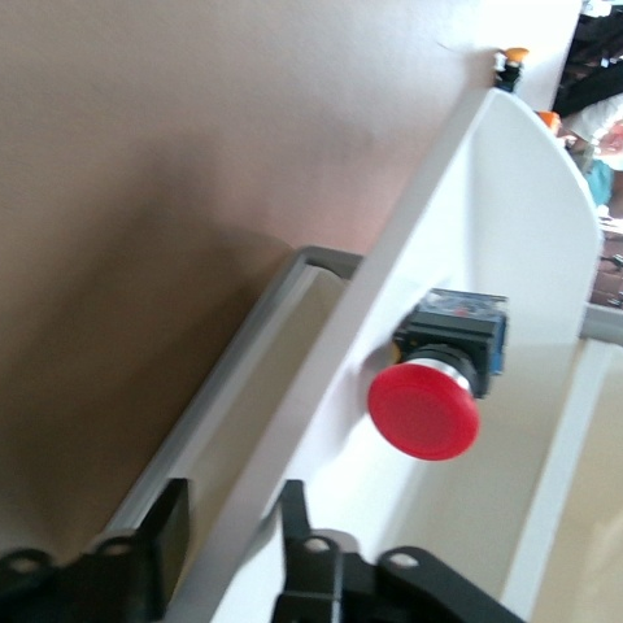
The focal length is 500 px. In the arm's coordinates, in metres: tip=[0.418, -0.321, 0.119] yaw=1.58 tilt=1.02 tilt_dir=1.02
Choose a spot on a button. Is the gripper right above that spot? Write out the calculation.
Button: pixel (426, 409)
Spot straight below the gripper: (13, 371)
Offset right in the picture ≈ 0.055 m
Offset up in the picture ≈ 0.021 m (as if seen from straight overhead; perspective puts the point's pixel below the landing spot)
Picture right, in the arm's axes = (cos(yaw), sin(yaw)) = (cos(1.58), sin(1.58)) = (-0.009, 1.000)
Picture up, in the arm's axes = (-sin(yaw), cos(yaw)) = (-1.000, -0.009)
Move = offset right * picture right + offset up * picture up = 0.055 * (-0.009, 1.000) + 0.021 * (-1.000, -0.009) = (-0.021, 0.055) m
Target = tip + move = (0.418, -0.321) + (-0.021, 0.055) = (0.397, -0.266) m
Length of the move = sqrt((-0.021)^2 + 0.055^2) = 0.059 m
Lined up (within 0.02 m)? 0.059 >= 0.02, so no
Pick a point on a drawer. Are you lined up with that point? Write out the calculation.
Drawer: pixel (521, 260)
Spot straight below the gripper: (13, 371)
Offset right in the picture ≈ 0.196 m
Offset up in the picture ≈ 0.021 m
Picture right, in the arm's axes = (cos(yaw), sin(yaw)) = (cos(1.58), sin(1.58)) = (-0.009, 1.000)
Picture up, in the arm's axes = (-sin(yaw), cos(yaw)) = (-1.000, -0.009)
Move = offset right * picture right + offset up * picture up = 0.196 * (-0.009, 1.000) + 0.021 * (-1.000, -0.009) = (-0.023, 0.196) m
Target = tip + move = (0.418, -0.321) + (-0.023, 0.196) = (0.395, -0.125) m
Length of the move = sqrt((-0.023)^2 + 0.196^2) = 0.197 m
Lined up (within 0.02 m)? 0.197 >= 0.02, so no
